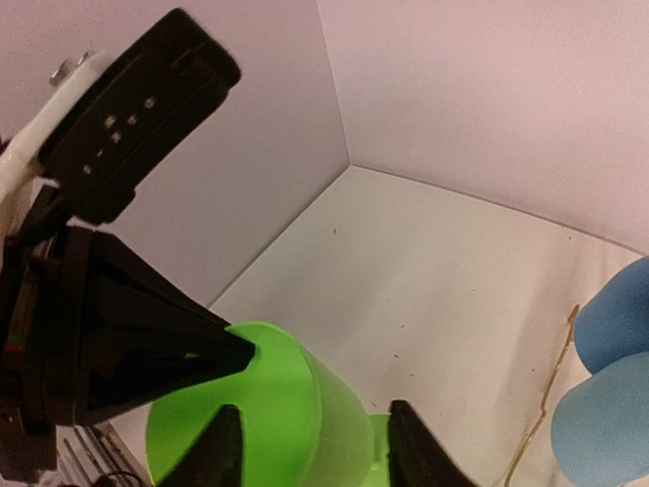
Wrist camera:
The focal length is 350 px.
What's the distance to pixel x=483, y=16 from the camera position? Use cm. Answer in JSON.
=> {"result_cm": 40.1}
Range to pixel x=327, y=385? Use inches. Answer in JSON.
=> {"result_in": 4.5}
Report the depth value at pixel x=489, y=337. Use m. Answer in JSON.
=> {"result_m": 0.426}
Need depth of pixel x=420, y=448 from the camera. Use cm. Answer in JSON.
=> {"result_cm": 6.7}
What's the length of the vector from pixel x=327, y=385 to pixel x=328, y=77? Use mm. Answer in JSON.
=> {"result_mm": 646}
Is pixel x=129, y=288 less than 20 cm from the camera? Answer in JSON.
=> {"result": true}
